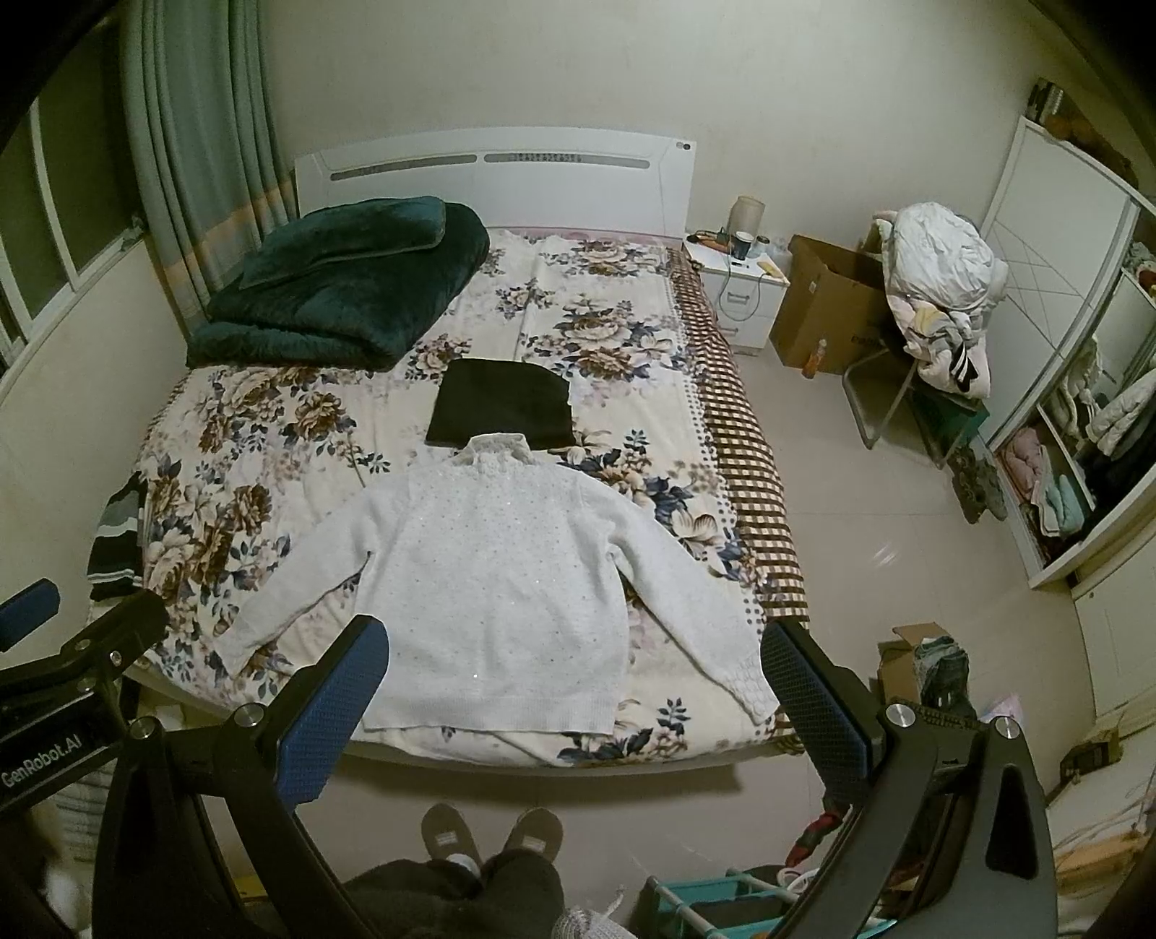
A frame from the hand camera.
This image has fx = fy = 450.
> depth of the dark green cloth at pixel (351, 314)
about 37.9 inches
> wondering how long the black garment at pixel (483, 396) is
about 11.5 inches
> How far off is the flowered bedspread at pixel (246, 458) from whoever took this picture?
about 32.8 inches
